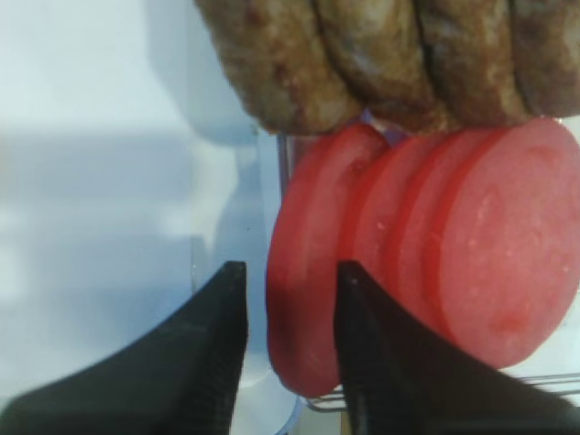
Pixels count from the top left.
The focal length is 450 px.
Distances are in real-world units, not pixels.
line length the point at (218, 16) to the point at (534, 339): 14.5 cm
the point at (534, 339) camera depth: 15.5 cm
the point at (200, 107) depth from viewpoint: 15.6 cm
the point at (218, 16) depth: 7.9 cm
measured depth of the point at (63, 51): 14.8 cm
